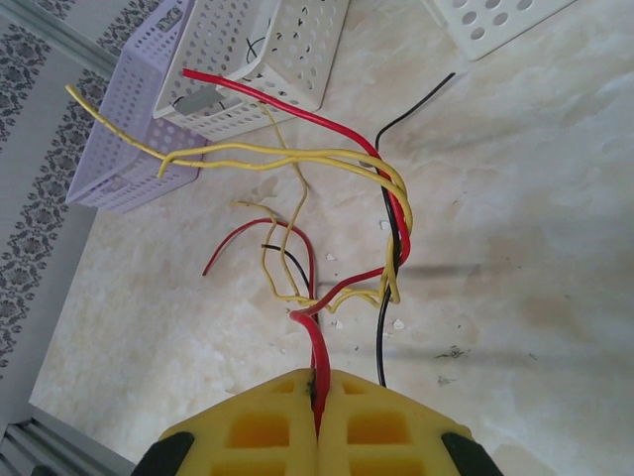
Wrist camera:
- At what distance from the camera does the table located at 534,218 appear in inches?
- 8.4 inches
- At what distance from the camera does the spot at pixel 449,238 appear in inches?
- 9.6 inches
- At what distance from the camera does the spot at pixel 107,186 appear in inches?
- 21.1 inches
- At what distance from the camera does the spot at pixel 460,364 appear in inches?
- 8.4 inches
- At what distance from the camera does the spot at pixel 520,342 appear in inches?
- 7.7 inches
